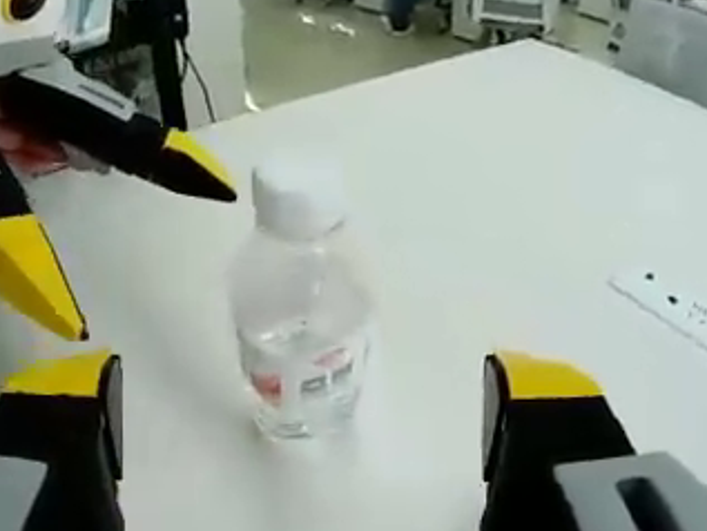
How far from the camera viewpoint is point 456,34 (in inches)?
130.70

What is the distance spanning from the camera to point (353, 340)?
185 mm

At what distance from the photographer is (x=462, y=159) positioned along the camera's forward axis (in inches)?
19.70

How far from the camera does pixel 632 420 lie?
10.46 inches

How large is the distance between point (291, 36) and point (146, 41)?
3.091 metres

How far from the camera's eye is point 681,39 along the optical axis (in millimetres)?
739

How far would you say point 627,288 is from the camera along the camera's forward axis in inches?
14.01

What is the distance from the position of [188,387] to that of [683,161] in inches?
25.15

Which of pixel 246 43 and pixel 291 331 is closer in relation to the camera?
pixel 291 331

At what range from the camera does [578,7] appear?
174.85 inches

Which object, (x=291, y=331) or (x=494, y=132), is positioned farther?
(x=494, y=132)

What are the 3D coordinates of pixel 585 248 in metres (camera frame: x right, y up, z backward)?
(0.212, 0.004, -0.395)

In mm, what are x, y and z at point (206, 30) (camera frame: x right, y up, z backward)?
(-623, 991, -1748)

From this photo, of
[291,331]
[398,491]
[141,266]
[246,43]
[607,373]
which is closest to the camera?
[291,331]

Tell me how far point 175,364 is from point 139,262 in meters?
0.110

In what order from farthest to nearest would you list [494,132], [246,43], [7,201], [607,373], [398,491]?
[246,43], [494,132], [607,373], [398,491], [7,201]

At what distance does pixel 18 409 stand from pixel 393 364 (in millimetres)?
251

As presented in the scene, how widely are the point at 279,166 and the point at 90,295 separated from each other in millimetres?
253

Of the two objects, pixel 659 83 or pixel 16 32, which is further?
pixel 659 83

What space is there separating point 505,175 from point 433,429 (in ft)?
1.008

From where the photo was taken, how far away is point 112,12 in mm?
469

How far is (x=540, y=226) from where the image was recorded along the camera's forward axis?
417 mm

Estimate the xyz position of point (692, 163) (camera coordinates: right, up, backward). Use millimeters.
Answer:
(474, 102, -518)
